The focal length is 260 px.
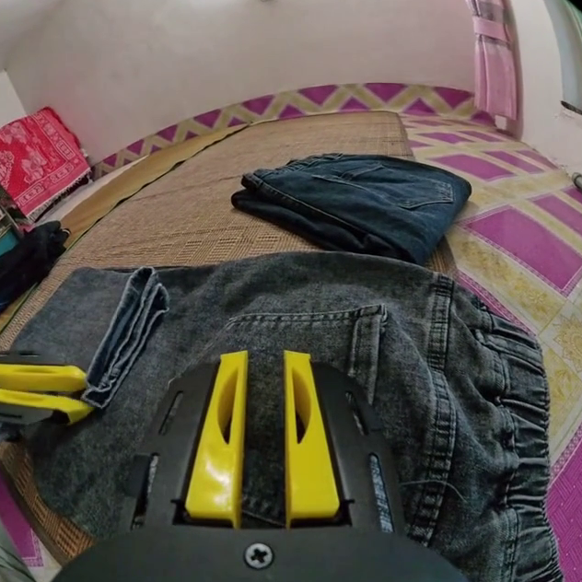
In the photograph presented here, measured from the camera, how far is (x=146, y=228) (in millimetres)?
586

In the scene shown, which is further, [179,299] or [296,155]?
[296,155]

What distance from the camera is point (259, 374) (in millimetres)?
200

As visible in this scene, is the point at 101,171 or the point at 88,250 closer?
the point at 88,250

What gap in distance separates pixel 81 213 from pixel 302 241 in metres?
1.326

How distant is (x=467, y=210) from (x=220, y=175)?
0.680 metres

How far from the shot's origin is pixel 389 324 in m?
0.201

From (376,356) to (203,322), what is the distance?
0.193 meters

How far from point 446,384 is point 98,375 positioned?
348mm

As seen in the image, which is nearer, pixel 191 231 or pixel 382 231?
pixel 382 231

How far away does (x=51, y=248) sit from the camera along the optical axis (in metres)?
0.595

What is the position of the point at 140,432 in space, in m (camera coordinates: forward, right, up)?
(0.193, -0.145, -0.130)

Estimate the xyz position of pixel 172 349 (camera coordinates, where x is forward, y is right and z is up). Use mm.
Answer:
(266, -134, -62)

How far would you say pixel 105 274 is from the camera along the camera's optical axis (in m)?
0.443

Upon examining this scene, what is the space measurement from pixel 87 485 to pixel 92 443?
48mm

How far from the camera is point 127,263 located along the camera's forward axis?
47.0cm

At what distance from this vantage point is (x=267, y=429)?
0.162 meters

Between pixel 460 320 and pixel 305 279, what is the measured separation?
0.158 m

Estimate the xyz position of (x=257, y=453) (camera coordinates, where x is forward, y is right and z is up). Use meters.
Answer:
(0.155, -0.022, -0.113)

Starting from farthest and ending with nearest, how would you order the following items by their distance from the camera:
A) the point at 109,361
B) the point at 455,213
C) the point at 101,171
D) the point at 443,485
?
the point at 101,171, the point at 455,213, the point at 109,361, the point at 443,485

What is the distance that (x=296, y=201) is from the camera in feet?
1.377

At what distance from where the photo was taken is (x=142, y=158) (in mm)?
2078

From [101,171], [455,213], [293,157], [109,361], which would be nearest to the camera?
[109,361]
